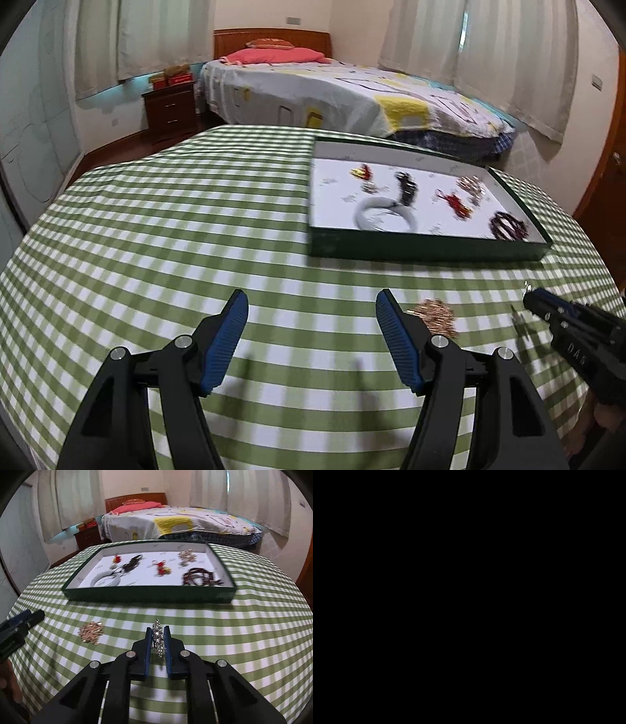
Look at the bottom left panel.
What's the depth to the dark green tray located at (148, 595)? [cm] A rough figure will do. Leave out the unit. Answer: 18
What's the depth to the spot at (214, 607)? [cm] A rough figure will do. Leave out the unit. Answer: 18
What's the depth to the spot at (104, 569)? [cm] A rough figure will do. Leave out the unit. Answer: 29
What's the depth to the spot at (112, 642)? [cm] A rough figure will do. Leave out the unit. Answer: 15
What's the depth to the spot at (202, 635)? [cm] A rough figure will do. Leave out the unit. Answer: 15
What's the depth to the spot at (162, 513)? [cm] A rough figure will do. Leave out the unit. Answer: 63
